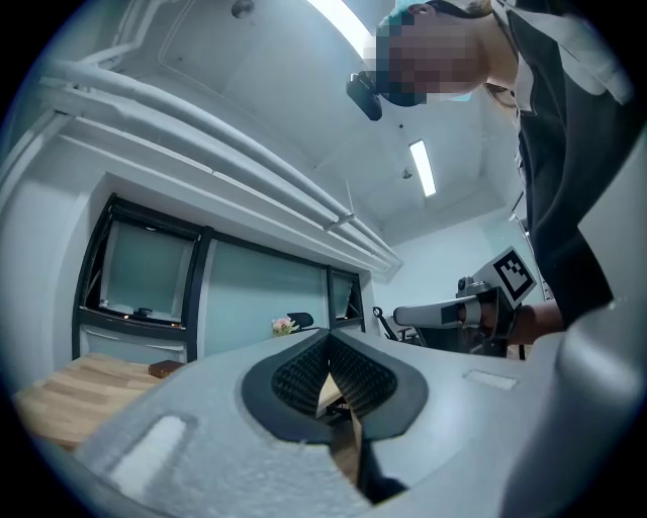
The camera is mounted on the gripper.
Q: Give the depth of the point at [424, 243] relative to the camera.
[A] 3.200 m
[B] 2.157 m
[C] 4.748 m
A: A
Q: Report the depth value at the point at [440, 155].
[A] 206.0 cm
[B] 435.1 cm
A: A
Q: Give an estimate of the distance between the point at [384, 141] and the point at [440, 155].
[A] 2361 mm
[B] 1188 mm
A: B
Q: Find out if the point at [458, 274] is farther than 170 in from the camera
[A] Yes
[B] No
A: B
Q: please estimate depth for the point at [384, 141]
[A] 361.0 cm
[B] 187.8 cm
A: B
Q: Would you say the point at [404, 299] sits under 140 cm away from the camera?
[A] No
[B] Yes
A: A
